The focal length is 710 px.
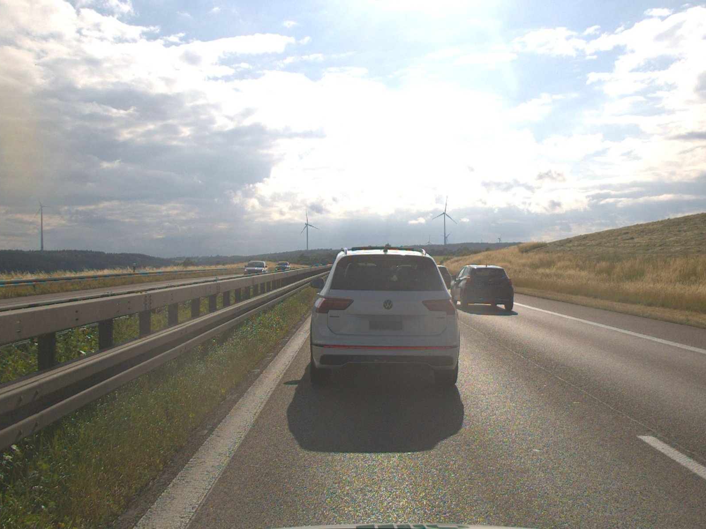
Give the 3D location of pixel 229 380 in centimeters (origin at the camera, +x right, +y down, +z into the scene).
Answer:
(-154, 139, 900)

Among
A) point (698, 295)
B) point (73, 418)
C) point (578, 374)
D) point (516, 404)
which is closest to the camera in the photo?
point (73, 418)

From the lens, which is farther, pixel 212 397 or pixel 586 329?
pixel 586 329

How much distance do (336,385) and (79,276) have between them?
3712 cm

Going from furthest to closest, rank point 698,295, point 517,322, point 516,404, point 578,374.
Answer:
point 698,295, point 517,322, point 578,374, point 516,404

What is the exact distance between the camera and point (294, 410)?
735cm

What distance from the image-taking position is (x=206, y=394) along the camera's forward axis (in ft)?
24.9

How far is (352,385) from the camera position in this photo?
8.14 metres

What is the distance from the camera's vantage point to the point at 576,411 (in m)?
7.30

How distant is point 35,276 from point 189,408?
35.3 metres

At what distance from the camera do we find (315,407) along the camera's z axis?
7.59 metres

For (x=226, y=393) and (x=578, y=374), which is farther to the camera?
(x=578, y=374)

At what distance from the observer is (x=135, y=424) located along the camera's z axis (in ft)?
18.2

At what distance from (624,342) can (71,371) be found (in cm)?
1137

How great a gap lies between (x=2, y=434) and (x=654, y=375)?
8.37m

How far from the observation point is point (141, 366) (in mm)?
6652

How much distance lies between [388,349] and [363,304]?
0.55m

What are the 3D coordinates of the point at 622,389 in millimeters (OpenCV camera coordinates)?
(3307, 1467, 8659)

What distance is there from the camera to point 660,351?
12.7 meters

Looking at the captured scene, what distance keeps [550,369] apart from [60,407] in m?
7.16

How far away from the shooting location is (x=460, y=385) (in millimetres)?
8482

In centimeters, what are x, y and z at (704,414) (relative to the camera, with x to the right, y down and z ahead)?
(358, 146, 717)

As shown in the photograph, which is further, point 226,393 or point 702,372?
point 702,372
